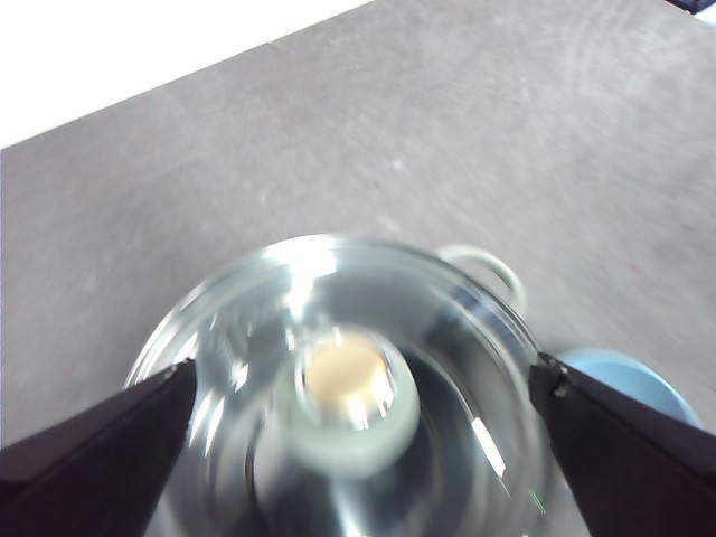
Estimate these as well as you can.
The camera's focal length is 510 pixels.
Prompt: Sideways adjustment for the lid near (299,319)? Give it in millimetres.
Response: Roughly 45 millimetres to the left for the lid near (299,319).

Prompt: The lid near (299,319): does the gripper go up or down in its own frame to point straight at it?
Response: To aim directly at the lid near (299,319), the end effector must shift, in its own frame, down.

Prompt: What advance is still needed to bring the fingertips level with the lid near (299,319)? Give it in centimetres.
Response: 19 centimetres from the fingertips.

